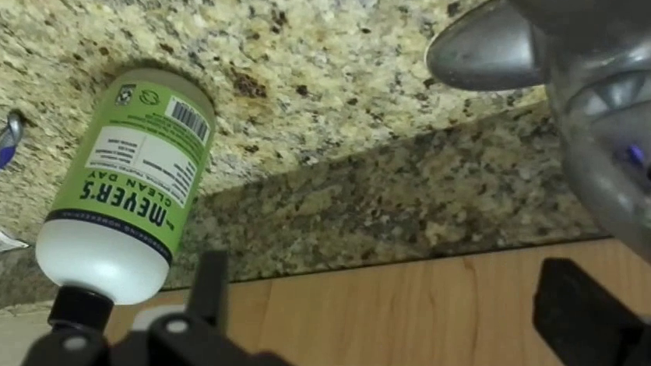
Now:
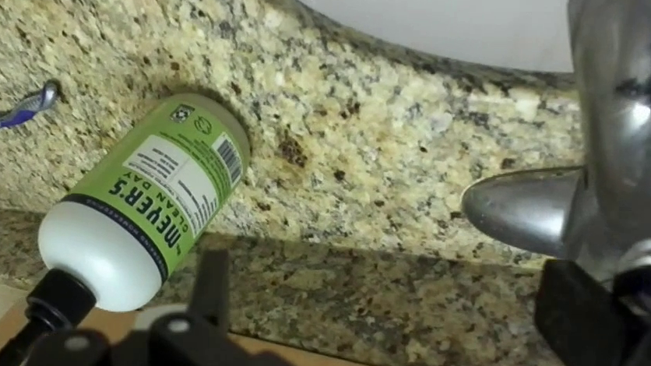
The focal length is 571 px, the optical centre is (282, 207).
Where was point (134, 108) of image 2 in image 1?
[92, 106]
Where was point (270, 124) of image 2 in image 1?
[215, 69]
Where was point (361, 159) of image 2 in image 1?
[314, 65]
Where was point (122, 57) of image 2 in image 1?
[56, 63]
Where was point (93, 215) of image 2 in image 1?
[74, 224]
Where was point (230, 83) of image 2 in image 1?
[159, 45]
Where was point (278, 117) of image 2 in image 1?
[218, 59]
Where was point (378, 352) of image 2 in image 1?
[400, 246]
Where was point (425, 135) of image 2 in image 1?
[360, 16]
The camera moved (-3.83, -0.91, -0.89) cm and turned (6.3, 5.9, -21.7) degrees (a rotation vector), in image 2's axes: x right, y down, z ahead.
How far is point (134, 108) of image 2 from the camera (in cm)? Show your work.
Same point in image 1: (92, 106)
Lens distortion: small
Corrected for the turn = (92, 106) rotated by (-6.3, -5.9, 21.7) degrees = (71, 91)
Parallax in x = 71 - 134 = -63 px
Pixels from centre = 71 - 282 = -211 px
Depth = (focal length * move right - pixels from centre * move ahead) / parallax = (571 * (-3.83) - (-211) * (-0.89)) / (-63) = (-2186.93 - 187.79) / (-63) = -2374.72 / (-63) = 37.7 cm
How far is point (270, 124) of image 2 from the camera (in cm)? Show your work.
Same point in image 1: (215, 69)
Lens distortion: small
Corrected for the turn = (215, 69) rotated by (-6.3, -5.9, 21.7) degrees = (202, 106)
Parallax in x = 202 - 270 = -68 px
Pixels from centre = 202 - 282 = -80 px
Depth = (focal length * move right - pixels from centre * move ahead) / parallax = (571 * (-3.83) - (-80) * (-0.89)) / (-68) = (-2186.93 - 71.2) / (-68) = -2258.13 / (-68) = 33.2 cm
